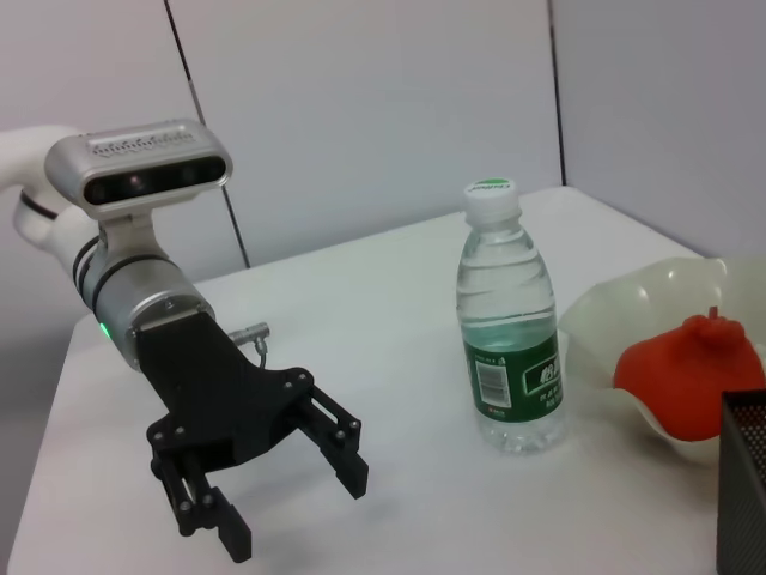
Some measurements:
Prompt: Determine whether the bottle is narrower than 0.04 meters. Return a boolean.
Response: false

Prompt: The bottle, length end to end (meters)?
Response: 0.180

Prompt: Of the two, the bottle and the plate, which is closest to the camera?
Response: bottle

